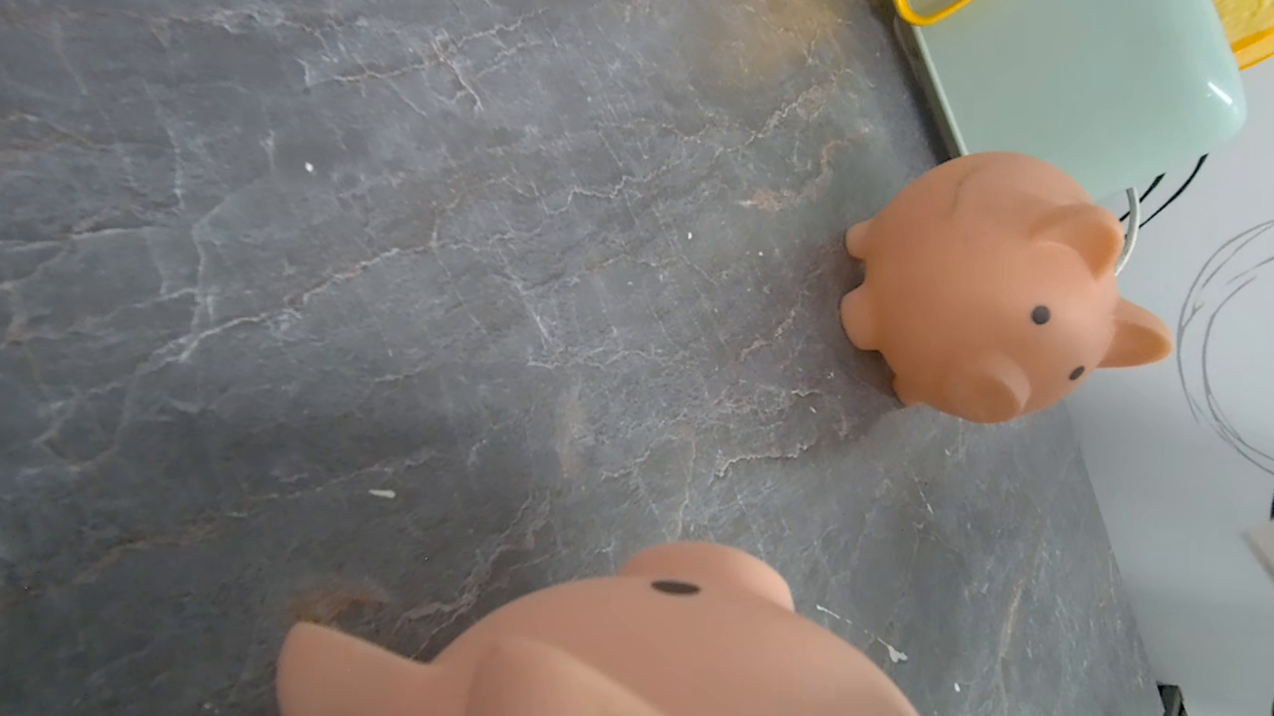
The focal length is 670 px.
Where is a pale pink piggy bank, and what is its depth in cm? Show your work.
Position in the image: (993, 308)
Endpoints: (938, 166), (1039, 409)
Size in pixels = sqrt((1039 - 938)**2 + (409 - 166)**2) = 263 px
Physical size ~ 10.9 cm
Distance from the camera = focal length * physical size / size in pixels = 670 * 10.9 / 263 = 27.8 cm
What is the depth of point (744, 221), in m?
0.284
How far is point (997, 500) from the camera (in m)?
0.406
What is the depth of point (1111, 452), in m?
0.608
